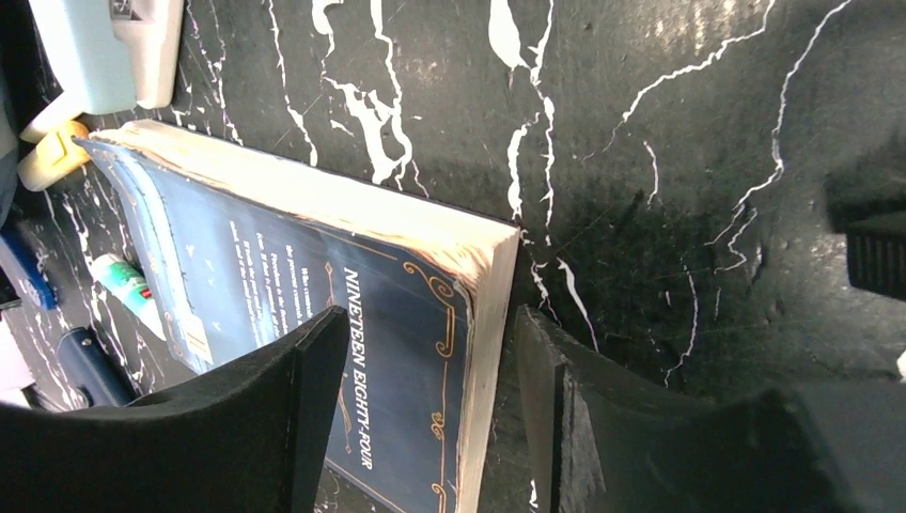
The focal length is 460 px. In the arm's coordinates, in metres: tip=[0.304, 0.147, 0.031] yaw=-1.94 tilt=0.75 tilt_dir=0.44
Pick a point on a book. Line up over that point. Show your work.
Book: pixel (275, 239)
Where the gripper would land: (429, 316)
Gap right in the picture ≈ -0.064 m
Gap up in the picture ≈ 0.016 m
Picture right, in the arm's axes = (cos(yaw), sin(yaw)) = (cos(-1.94), sin(-1.94)) = (-0.361, -0.933)
Picture up, in the arm's axes = (-sin(yaw), cos(yaw)) = (0.933, -0.361)
Move = gap right × picture right + gap up × picture up = -0.064 × (-0.361, -0.933) + 0.016 × (0.933, -0.361) = (0.038, 0.054) m
Target = tip + move = (0.304, 0.147) + (0.038, 0.054) = (0.342, 0.201) m
Length of the move = √(0.038² + 0.054²) = 0.066 m
Lined up to begin with (within 0.02 m)? 0.066 ≥ 0.02, so no
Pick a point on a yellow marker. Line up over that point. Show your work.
Yellow marker: pixel (58, 155)
Where the gripper would land: (429, 316)
Gap right in the picture ≈ -0.277 m
Gap up in the picture ≈ 0.028 m
Picture right, in the arm's axes = (cos(yaw), sin(yaw)) = (cos(-1.94), sin(-1.94)) = (-0.361, -0.933)
Picture up, in the arm's axes = (-sin(yaw), cos(yaw)) = (0.933, -0.361)
Move = gap right × picture right + gap up × picture up = -0.277 × (-0.361, -0.933) + 0.028 × (0.933, -0.361) = (0.126, 0.248) m
Target = tip + move = (0.304, 0.147) + (0.126, 0.248) = (0.430, 0.395) m
Length of the move = √(0.126² + 0.248²) = 0.278 m
Lined up to begin with (within 0.02 m)? 0.278 ≥ 0.02, so no
